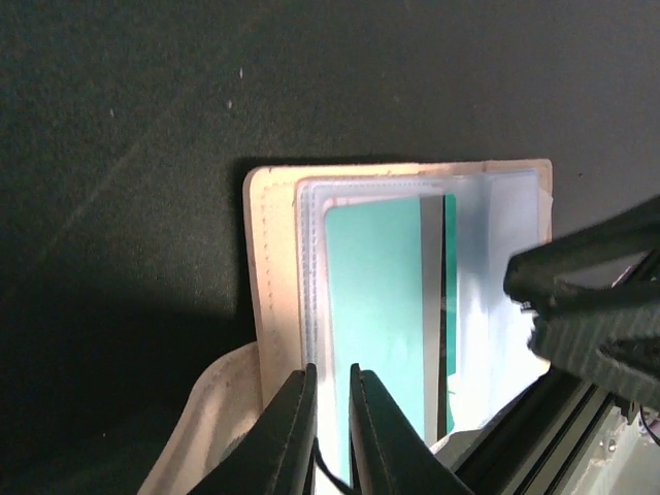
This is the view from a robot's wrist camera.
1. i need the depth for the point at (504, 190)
The point at (504, 190) sits about 15.8 cm away.
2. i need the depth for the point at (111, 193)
The point at (111, 193) sits about 7.6 cm away.
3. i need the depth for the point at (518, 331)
The point at (518, 331) sits about 17.7 cm away.
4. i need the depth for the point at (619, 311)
The point at (619, 311) sits about 9.8 cm away.
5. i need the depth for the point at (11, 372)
The point at (11, 372) sits about 6.8 cm away.
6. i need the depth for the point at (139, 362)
The point at (139, 362) sits about 8.2 cm away.
